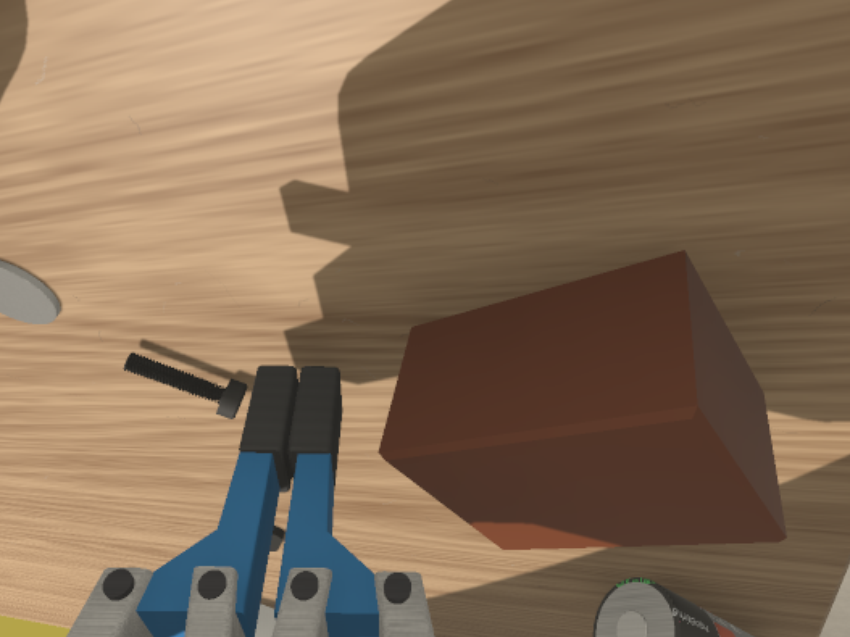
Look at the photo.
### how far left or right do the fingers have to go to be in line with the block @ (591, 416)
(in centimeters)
right 5 cm

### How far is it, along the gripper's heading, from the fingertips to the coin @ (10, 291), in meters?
0.02 m

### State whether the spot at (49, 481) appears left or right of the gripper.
left

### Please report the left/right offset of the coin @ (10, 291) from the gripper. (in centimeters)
left 7 cm

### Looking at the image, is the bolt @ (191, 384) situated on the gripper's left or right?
left

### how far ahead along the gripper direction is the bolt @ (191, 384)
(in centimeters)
1 cm

